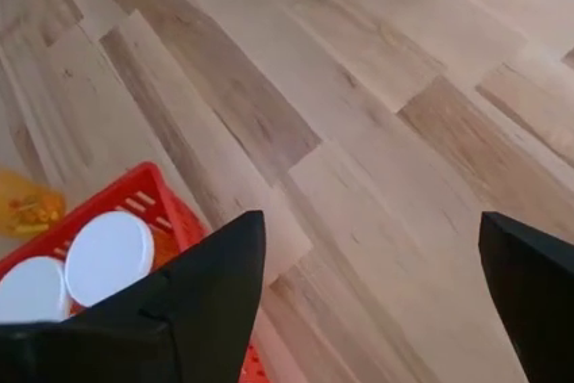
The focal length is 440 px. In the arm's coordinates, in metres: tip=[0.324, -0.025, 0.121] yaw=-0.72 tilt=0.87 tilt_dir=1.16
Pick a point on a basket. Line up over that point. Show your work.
Basket: at (138, 194)
Spot straight below the gripper: (446, 298)
Error right in the image ≈ -0.155 m
Error up in the image ≈ 0.054 m
Image right, in the arm's axes = (cos(yaw), sin(yaw)) = (cos(-0.72), sin(-0.72)) = (0.752, -0.659)
Image up, in the arm's axes = (-sin(yaw), cos(yaw)) = (0.659, 0.752)
Move = error right × image right + error up × image up = -0.155 × (0.752, -0.659) + 0.054 × (0.659, 0.752) = (-0.081, 0.143) m
Goal = tip + move = (0.324, -0.025) + (-0.081, 0.143) = (0.243, 0.118) m
Length of the move = √((-0.081)² + 0.143²) = 0.164 m
Lined up before the move (within 0.02 m)? 0.164 ≥ 0.02, so no
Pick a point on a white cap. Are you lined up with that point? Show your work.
White cap: at (111, 251)
Spot straight below the gripper: (446, 298)
Error right in the image ≈ -0.143 m
Error up in the image ≈ 0.016 m
Image right, in the arm's axes = (cos(yaw), sin(yaw)) = (cos(-0.72), sin(-0.72)) = (0.752, -0.659)
Image up, in the arm's axes = (-sin(yaw), cos(yaw)) = (0.659, 0.752)
Move = error right × image right + error up × image up = -0.143 × (0.752, -0.659) + 0.016 × (0.659, 0.752) = (-0.097, 0.106) m
Goal = tip + move = (0.324, -0.025) + (-0.097, 0.106) = (0.227, 0.081) m
Length of the move = √((-0.097)² + 0.106²) = 0.144 m
Lined up (within 0.02 m)? 0.144 ≥ 0.02, so no
